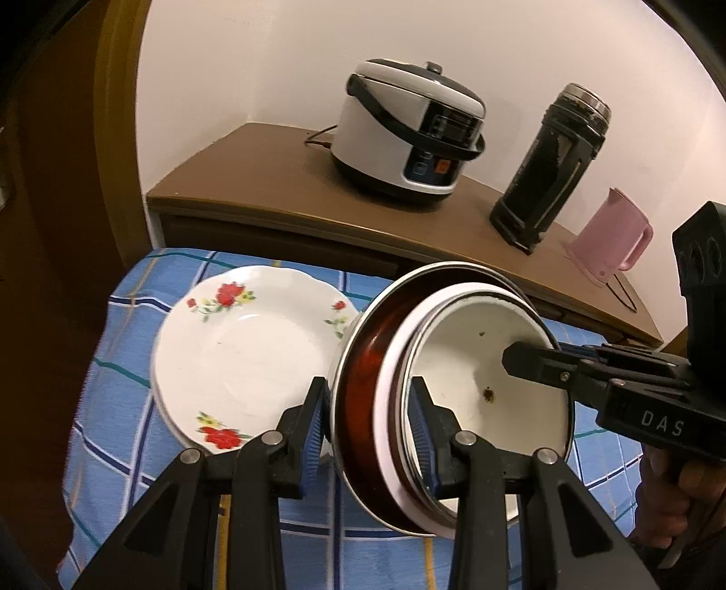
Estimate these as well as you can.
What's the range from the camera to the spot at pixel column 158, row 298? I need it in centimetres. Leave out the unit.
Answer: 22.4
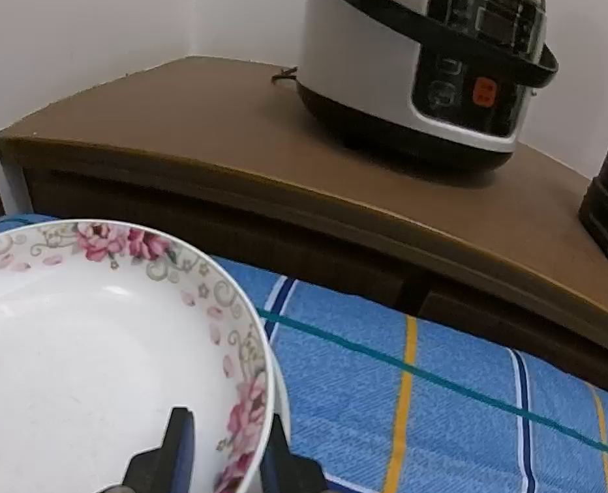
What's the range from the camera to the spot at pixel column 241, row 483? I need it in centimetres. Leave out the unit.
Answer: 9.2
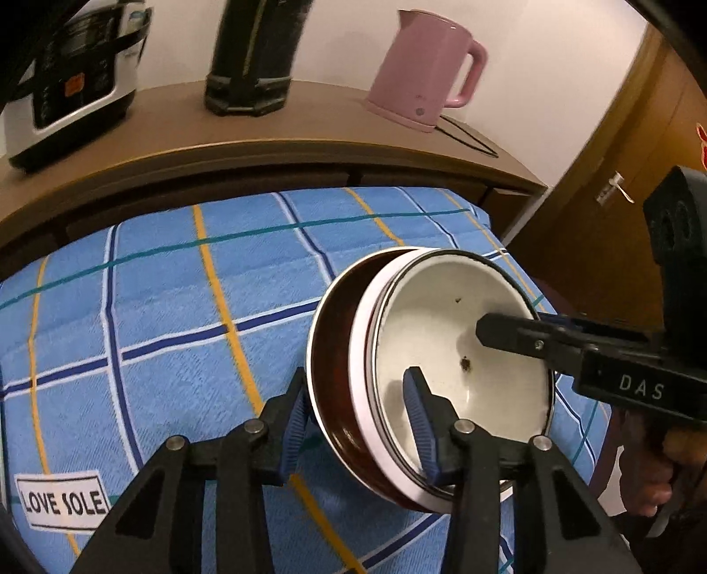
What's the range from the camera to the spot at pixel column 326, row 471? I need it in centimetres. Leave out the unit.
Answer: 12.4
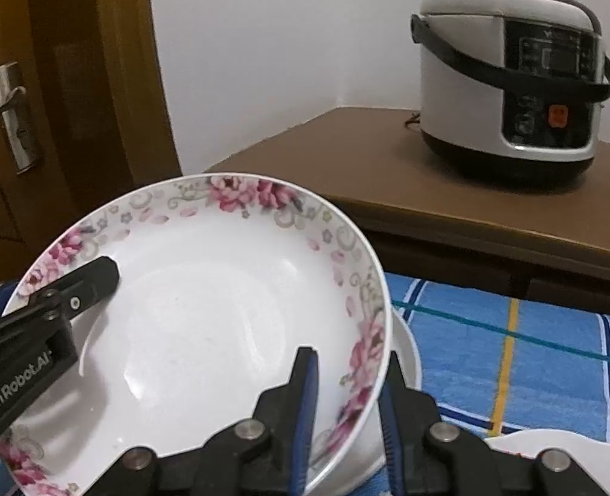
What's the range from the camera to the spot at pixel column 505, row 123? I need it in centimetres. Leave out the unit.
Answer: 28.3
